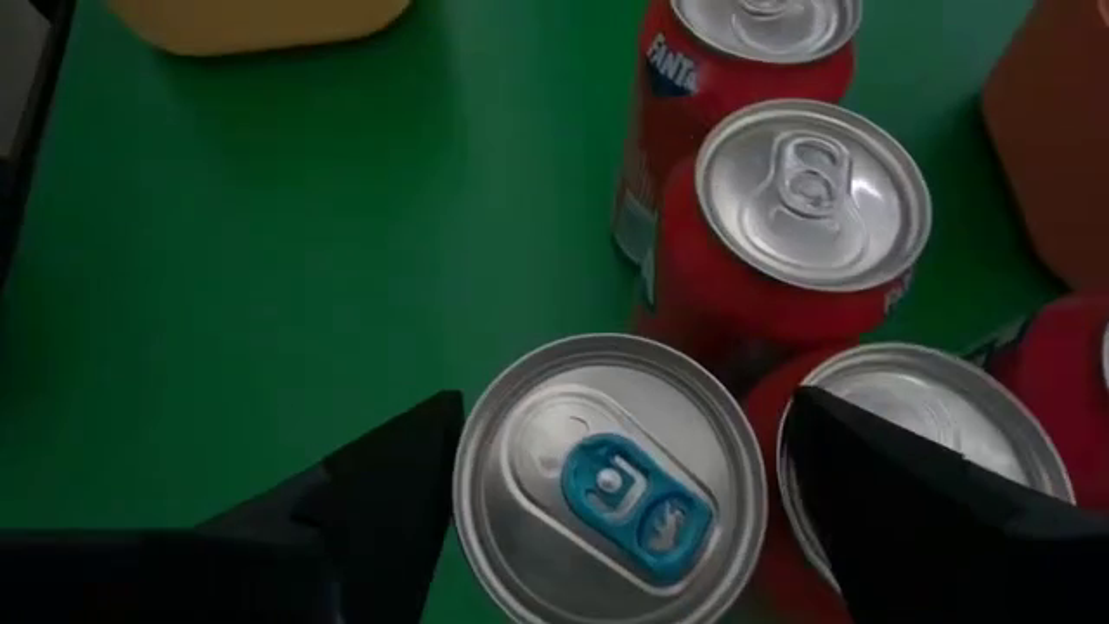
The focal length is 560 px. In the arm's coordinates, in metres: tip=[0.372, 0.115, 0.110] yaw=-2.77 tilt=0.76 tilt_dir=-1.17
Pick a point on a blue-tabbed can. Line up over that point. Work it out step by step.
Blue-tabbed can: pixel (610, 481)
Where the gripper would land: (613, 411)
Gap right in the image ≈ -0.003 m
Gap up in the image ≈ -0.015 m
Image right, in the arm's axes = (cos(yaw), sin(yaw)) = (cos(-2.77), sin(-2.77)) = (-0.932, -0.363)
Image up, in the arm's axes = (-sin(yaw), cos(yaw)) = (0.363, -0.932)
Move = gap right × image right + gap up × image up = -0.003 × (-0.932, -0.363) + (-0.015) × (0.363, -0.932) = (-0.003, 0.015) m
Goal = tip + move = (0.372, 0.115) + (-0.003, 0.015) = (0.369, 0.130) m
Length of the move = √((-0.003)² + 0.015²) = 0.015 m
Lined up before the move (within 0.02 m)? 0.015 < 0.02, so yes
